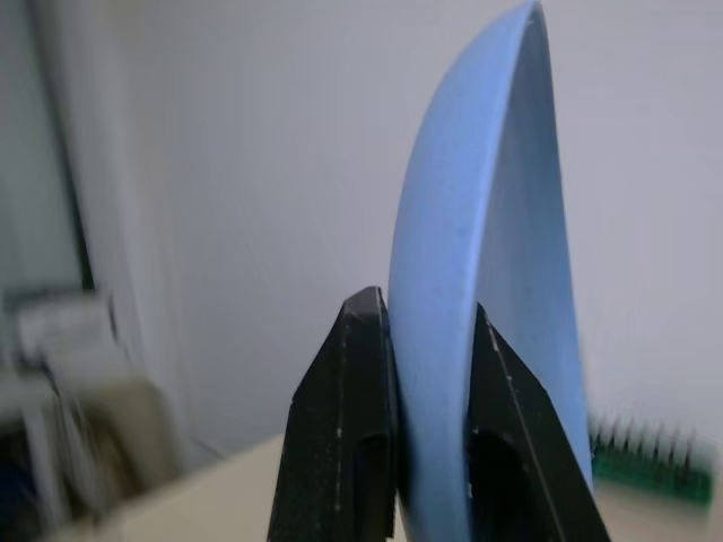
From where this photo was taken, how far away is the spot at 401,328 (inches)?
3 inches.

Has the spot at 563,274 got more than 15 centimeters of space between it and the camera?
Yep.

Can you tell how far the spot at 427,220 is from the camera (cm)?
7 centimeters.

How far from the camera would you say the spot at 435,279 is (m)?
0.06 meters.

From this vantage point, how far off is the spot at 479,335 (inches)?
3 inches.

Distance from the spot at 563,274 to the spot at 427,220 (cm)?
16 centimeters.

